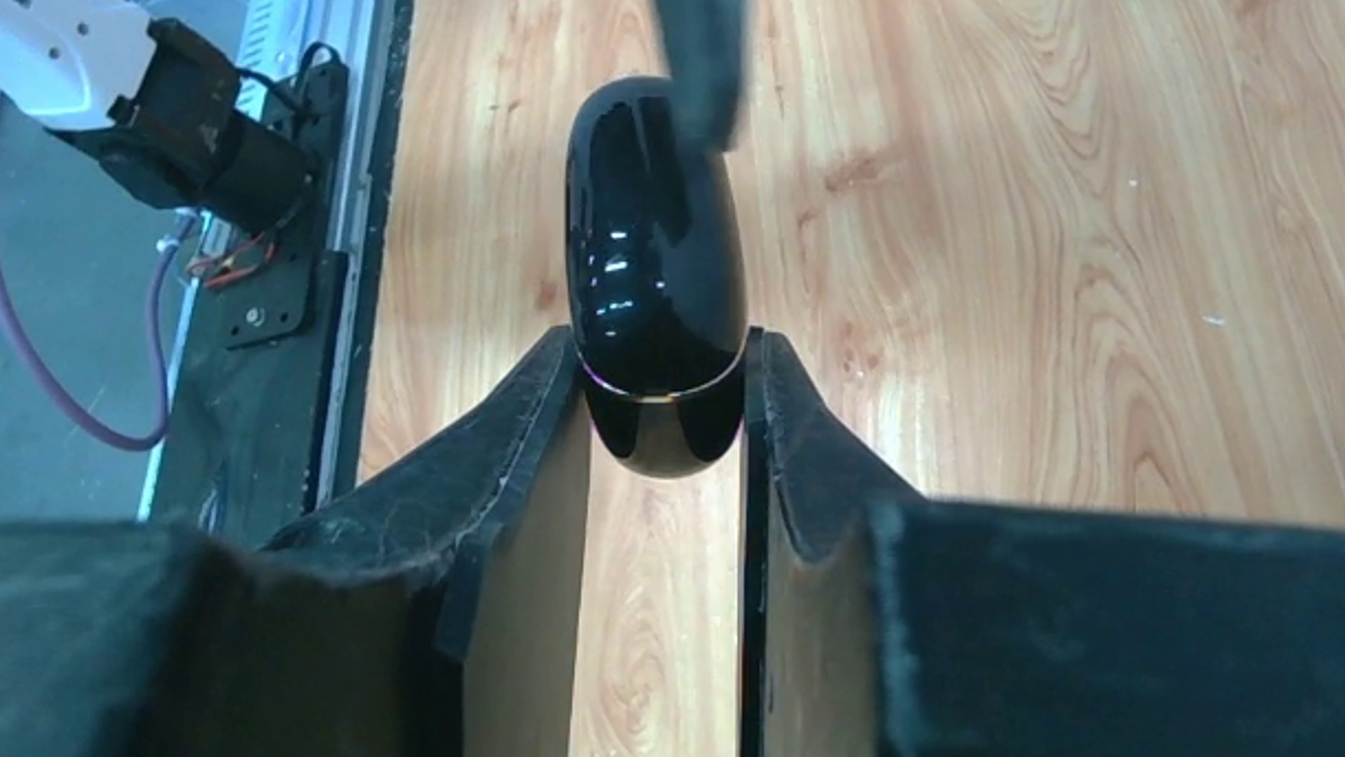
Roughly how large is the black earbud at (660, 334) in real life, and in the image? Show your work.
True span ≈ 5.5 cm
Edge pixels: (635, 77), (675, 476)
Apparent span = √((675 − 635)² + (476 − 77)²) = 401 px
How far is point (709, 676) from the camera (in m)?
0.374
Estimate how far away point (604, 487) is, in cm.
43.0
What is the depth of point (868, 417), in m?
0.390
